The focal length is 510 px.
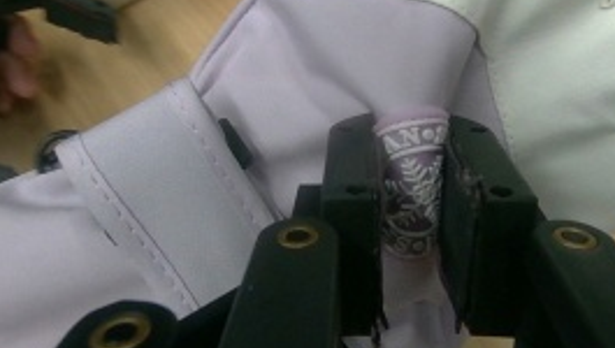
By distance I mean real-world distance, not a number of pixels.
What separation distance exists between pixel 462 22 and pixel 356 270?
7.1cm

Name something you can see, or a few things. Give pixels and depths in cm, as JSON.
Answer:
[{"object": "lifted glove", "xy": [562, 33], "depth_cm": 13.5}, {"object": "small purple tag", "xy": [411, 191], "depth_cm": 10.4}]

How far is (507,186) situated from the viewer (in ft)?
0.254

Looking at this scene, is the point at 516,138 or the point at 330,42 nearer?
the point at 330,42

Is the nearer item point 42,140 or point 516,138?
point 516,138

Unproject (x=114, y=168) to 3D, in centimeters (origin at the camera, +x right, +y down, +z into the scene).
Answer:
(-3.9, -0.1, 10.9)

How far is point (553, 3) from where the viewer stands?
0.447 feet

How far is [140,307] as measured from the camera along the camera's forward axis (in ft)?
0.212

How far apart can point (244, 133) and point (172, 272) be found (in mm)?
46

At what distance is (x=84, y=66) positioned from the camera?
0.338 metres

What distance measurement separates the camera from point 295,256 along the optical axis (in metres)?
0.068

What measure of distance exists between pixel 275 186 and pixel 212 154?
0.097 ft

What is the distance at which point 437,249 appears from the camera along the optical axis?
4.19 inches

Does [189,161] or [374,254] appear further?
[189,161]

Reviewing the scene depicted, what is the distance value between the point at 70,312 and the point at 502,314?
113mm

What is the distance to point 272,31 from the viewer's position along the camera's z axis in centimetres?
13.5

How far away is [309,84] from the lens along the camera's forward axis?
131 mm

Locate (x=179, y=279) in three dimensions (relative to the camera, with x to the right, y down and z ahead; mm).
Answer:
(-26, 22, 109)
